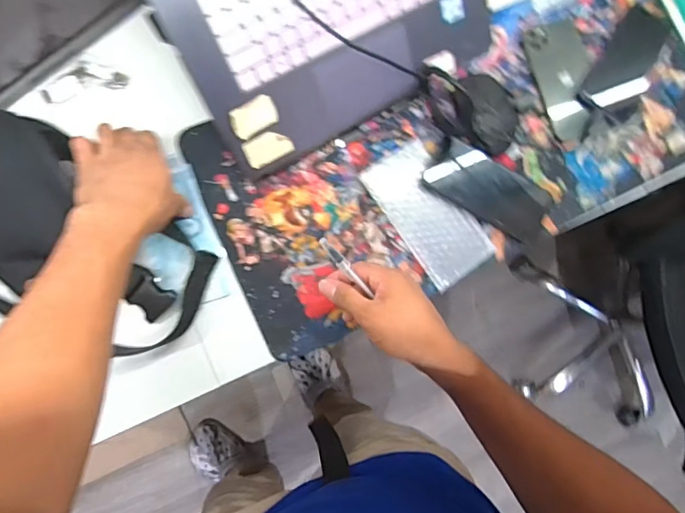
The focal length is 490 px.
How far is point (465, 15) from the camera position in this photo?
0.563 m

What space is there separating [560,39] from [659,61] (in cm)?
14.2

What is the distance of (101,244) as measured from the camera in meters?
0.388

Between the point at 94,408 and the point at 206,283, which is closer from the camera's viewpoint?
the point at 94,408

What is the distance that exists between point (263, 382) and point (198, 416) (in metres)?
0.183

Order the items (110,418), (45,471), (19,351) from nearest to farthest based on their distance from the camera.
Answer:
(45,471) → (19,351) → (110,418)

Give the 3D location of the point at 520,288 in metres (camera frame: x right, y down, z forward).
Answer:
(0.494, 0.088, 1.326)

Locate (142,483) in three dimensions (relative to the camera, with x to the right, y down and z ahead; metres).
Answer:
(-0.502, 0.570, 1.238)

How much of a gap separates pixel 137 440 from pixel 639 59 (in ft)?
4.371

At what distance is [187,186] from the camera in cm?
56.5

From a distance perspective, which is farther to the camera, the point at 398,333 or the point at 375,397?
the point at 375,397

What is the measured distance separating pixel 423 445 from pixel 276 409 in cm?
73.8

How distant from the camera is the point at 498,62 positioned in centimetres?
61.7

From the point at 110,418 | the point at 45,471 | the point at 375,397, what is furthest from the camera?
the point at 375,397

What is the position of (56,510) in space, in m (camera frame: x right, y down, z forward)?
(-0.164, 0.146, 0.286)

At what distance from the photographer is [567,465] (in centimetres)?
37.7

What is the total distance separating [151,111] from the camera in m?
0.585

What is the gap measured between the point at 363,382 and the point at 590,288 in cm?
70.7

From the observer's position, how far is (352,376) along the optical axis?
1.326 metres

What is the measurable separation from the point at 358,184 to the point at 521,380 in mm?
993

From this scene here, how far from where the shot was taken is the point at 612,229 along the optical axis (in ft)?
4.288

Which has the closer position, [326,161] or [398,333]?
[398,333]

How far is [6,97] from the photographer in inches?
21.51
